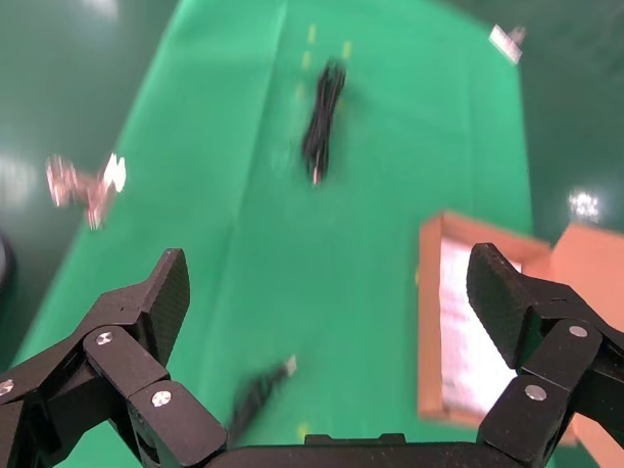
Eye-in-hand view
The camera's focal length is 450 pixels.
- What's the distance to the spot at pixel (364, 6) from the camera position? I need it in centimeters. Number only.
= 72.1
- How much distance separates the camera from the spot at pixel (170, 275)? I need it in centimeters. Number only.
= 12.6
- Who's closer to the camera, the spot at pixel (535, 145) or the spot at pixel (40, 102)?
= spot at pixel (40, 102)
- How far does the spot at pixel (40, 102) sit from the spot at pixel (535, 145)? I need it in centimeters. Number only.
= 72.7
